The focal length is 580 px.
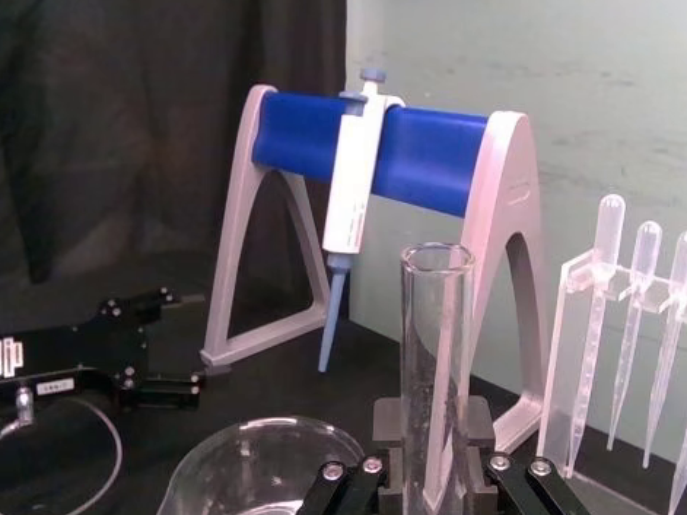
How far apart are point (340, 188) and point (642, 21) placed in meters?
0.463

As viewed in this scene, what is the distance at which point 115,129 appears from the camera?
80.4cm

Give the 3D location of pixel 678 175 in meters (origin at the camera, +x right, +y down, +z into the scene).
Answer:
(0.398, -0.097, 0.647)

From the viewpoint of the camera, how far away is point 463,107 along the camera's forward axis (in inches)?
32.54

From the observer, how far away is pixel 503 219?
1.210 feet

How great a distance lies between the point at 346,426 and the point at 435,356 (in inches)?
15.82

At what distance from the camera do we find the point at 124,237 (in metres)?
0.870

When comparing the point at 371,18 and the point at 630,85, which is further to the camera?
the point at 371,18

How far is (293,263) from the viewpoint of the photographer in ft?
3.325

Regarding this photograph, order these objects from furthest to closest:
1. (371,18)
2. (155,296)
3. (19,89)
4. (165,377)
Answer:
1. (371,18)
2. (19,89)
3. (155,296)
4. (165,377)

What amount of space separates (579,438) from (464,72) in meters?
0.577

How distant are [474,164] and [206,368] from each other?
358 millimetres

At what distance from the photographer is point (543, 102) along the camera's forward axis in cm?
74.0

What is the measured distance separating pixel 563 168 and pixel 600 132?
69mm

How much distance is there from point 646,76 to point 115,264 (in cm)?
74.6

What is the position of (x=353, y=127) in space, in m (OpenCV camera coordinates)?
(0.008, -0.094, 0.413)

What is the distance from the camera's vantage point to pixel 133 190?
85.2 centimetres

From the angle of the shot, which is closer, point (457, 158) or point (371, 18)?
point (457, 158)

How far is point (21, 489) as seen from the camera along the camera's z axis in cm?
44.4

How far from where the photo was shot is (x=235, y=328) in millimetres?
682

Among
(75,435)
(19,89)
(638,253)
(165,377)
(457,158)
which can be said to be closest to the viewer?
(638,253)

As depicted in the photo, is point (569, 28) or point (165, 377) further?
point (569, 28)

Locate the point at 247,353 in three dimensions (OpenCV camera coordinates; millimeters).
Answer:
(-100, 101, 618)
